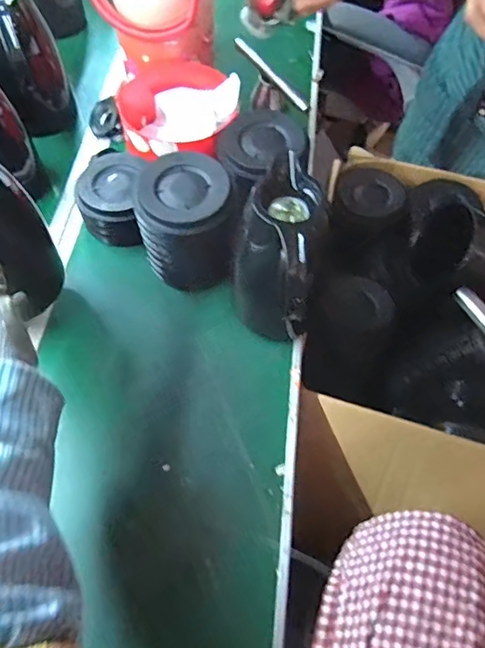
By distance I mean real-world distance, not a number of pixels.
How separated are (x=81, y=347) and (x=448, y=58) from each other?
0.702 m

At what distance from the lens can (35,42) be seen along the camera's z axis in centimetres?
73.5

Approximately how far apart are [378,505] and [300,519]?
113 millimetres

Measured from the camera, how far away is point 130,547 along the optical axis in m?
0.518

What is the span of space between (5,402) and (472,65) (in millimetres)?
768

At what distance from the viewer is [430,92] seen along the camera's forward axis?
2.715 ft

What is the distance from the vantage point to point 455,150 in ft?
2.735

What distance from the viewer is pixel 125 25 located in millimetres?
720

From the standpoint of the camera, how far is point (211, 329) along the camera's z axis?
644mm

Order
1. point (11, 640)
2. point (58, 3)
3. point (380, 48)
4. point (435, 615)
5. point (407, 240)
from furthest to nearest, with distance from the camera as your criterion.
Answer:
1. point (380, 48)
2. point (58, 3)
3. point (407, 240)
4. point (435, 615)
5. point (11, 640)

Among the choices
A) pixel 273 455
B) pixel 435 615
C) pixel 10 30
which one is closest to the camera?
pixel 435 615

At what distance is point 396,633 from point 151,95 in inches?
30.93

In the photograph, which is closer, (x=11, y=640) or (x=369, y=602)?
(x=11, y=640)

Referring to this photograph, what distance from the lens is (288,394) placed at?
60.9cm

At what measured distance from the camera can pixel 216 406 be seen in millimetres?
601

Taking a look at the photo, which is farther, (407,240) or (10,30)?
(407,240)

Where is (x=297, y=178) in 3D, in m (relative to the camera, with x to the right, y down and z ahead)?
(0.058, -0.155, 0.536)

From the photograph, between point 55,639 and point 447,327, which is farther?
point 447,327

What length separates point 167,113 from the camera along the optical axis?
833mm

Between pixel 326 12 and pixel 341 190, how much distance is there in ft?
1.597

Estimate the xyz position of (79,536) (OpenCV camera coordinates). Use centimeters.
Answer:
(-16.5, 21.4, 50.8)

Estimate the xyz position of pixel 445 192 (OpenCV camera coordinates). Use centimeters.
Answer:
(33.5, -21.6, 82.7)

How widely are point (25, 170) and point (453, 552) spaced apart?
71.6cm
